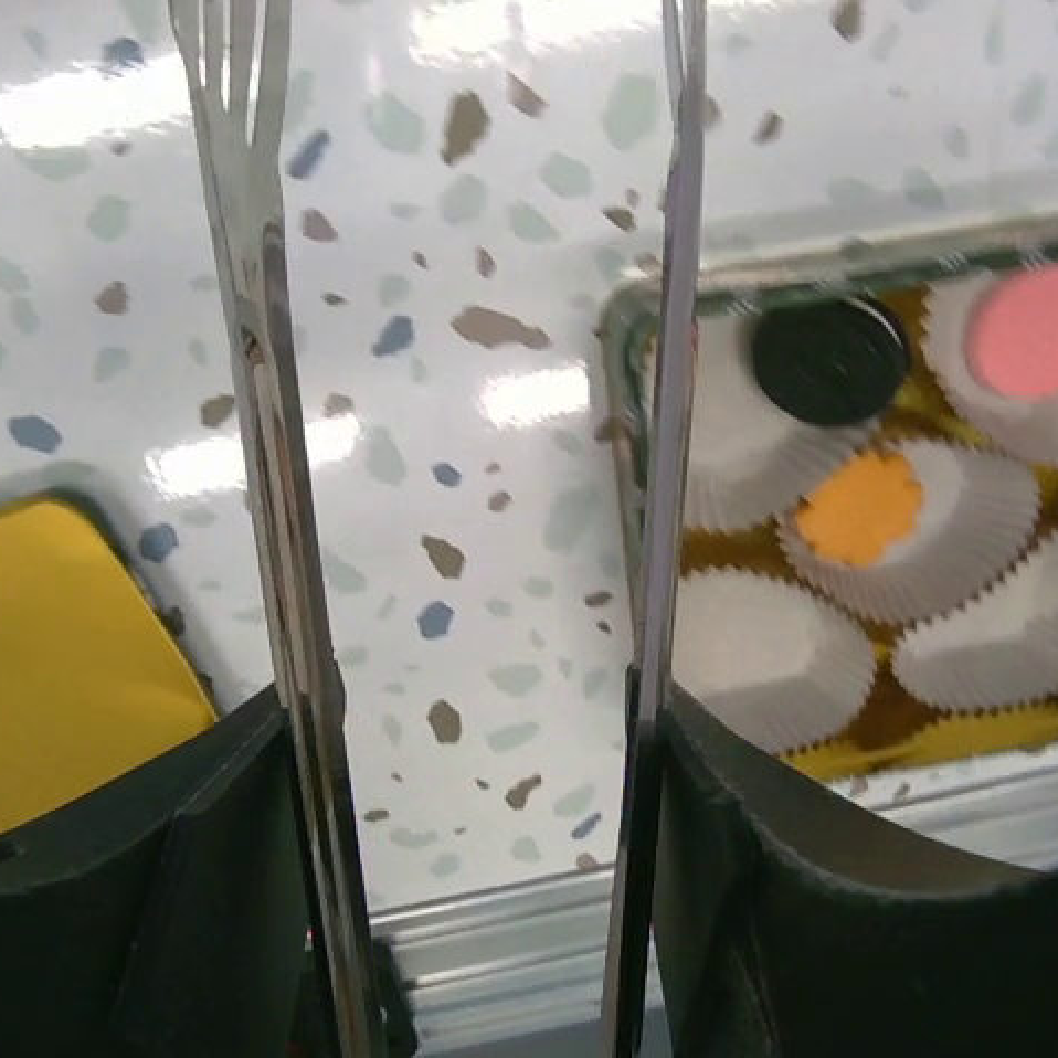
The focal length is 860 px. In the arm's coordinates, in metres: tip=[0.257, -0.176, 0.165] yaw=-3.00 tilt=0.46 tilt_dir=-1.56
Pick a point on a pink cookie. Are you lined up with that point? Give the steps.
Pink cookie: pixel (1037, 339)
Spot straight below the gripper: (467, 434)
Offset right in the image ≈ 0.187 m
Offset up in the image ≈ 0.035 m
Image right, in the arm's axes = (cos(yaw), sin(yaw)) = (cos(-3.00), sin(-3.00)) = (-0.990, -0.141)
Image up, in the arm's axes = (-sin(yaw), cos(yaw)) = (0.141, -0.990)
Move = offset right × image right + offset up × image up = 0.187 × (-0.990, -0.141) + 0.035 × (0.141, -0.990) = (-0.180, -0.061) m
Target = tip + move = (0.257, -0.176) + (-0.180, -0.061) = (0.077, -0.237) m
Distance to move = √((-0.180)² + (-0.061)²) = 0.190 m
Lined up (within 0.02 m)? 0.190 ≥ 0.02, so no
